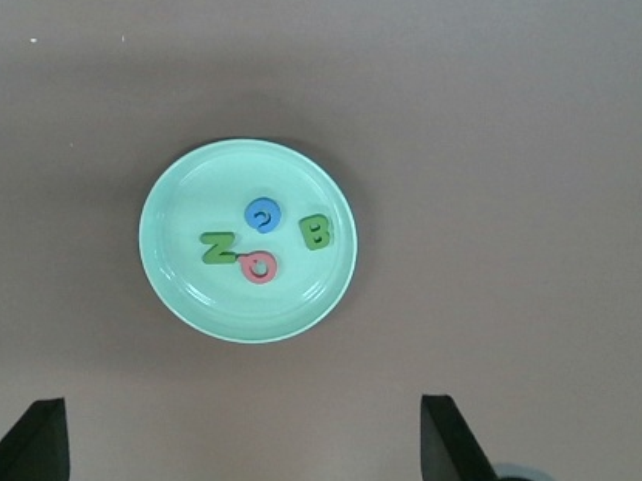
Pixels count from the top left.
Question: From this photo, how wide is the pale green plate @ 203,225? Roughly is fine.
Answer: Approximately 197 millimeters

Question: At what distance from the camera does the pale green plate @ 203,225 appear? Roughly is fine.
Answer: Approximately 561 millimeters

Question: From this vantage point, how far off is the green letter @ 316,226? Roughly is fine.
Answer: Approximately 552 millimeters

